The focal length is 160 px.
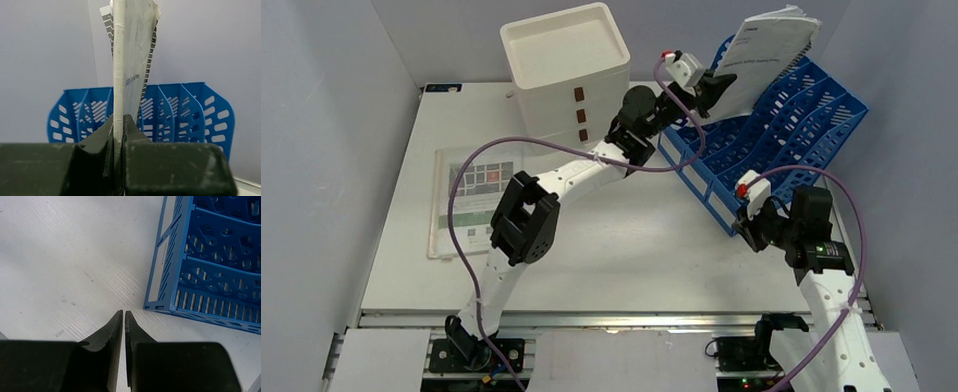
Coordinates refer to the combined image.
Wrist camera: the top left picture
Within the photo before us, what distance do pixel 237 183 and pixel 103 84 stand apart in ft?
1.812

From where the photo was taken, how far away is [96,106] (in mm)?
380

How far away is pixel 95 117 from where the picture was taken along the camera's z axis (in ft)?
1.290

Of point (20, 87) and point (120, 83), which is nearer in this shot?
point (120, 83)

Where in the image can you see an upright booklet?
[132, 53]

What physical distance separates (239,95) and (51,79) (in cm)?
53.6

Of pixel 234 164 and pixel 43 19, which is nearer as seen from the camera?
pixel 43 19

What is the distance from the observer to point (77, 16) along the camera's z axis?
51.5 cm

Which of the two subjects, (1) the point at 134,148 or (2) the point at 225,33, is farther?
(2) the point at 225,33

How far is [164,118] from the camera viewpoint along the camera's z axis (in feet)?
1.037

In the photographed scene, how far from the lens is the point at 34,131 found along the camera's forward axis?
45.9cm

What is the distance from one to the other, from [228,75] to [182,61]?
12.8 centimetres

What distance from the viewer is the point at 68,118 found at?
34.9 centimetres

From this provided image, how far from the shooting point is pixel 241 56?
394 millimetres

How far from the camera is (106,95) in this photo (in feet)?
1.203

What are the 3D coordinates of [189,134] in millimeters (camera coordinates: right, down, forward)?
(126, 71, 322)

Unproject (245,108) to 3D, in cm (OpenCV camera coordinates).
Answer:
(32.5, 2.5, 43.4)

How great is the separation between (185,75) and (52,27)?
41.1 centimetres
